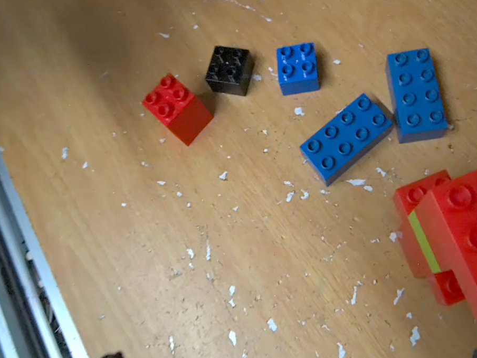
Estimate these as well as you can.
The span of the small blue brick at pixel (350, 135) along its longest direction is 0.062m.
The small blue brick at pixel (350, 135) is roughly 0.034m across.
